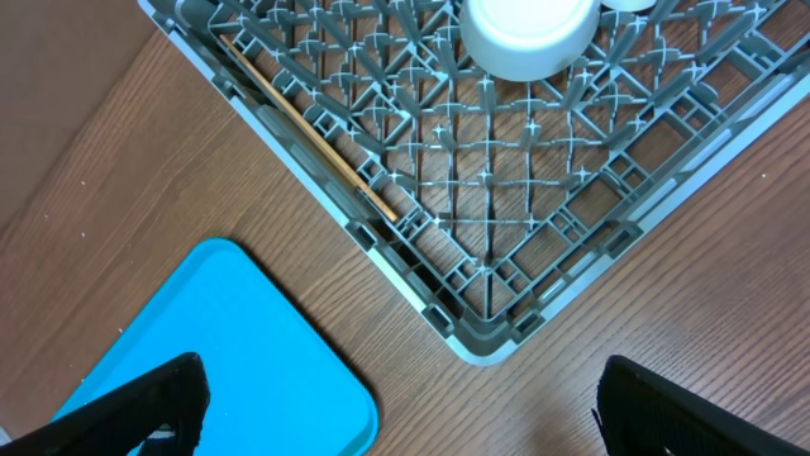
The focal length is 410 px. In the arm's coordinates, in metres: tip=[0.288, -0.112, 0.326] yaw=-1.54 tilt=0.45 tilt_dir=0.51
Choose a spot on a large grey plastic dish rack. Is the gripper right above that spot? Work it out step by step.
Large grey plastic dish rack: pixel (487, 302)
Spot straight below the gripper: (473, 252)
Gap right in the image ≈ 0.015 m
Gap up in the image ≈ -0.046 m
Image right, in the arm's axes = (cos(yaw), sin(yaw)) = (cos(-1.54), sin(-1.54)) = (0.031, -1.000)
Image up, in the arm's axes = (-sin(yaw), cos(yaw)) = (1.000, 0.031)
Move = gap right · image right + gap up · image up = 0.015 · (0.031, -1.000) + (-0.046) · (1.000, 0.031) = (-0.046, -0.016) m
Target = tip + move = (0.288, -0.112) + (-0.046, -0.016) = (0.242, -0.128) m
Distance to move = √((-0.046)² + (-0.016)²) = 0.049 m
Lined up (within 0.02 m)? 0.049 ≥ 0.02, so no
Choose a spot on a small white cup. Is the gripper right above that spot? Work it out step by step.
Small white cup: pixel (524, 36)
Spot straight below the gripper: (473, 252)
Gap right in the image ≈ 0.041 m
Gap up in the image ≈ 0.176 m
Image right, in the arm's axes = (cos(yaw), sin(yaw)) = (cos(-1.54), sin(-1.54)) = (0.031, -1.000)
Image up, in the arm's axes = (-sin(yaw), cos(yaw)) = (1.000, 0.031)
Move = gap right · image right + gap up · image up = 0.041 · (0.031, -1.000) + 0.176 · (1.000, 0.031) = (0.177, -0.036) m
Target = tip + move = (0.288, -0.112) + (0.177, -0.036) = (0.465, -0.148) m
Distance to move = √(0.177² + (-0.036)²) = 0.181 m
Lined up (within 0.02 m)? 0.181 ≥ 0.02, so no
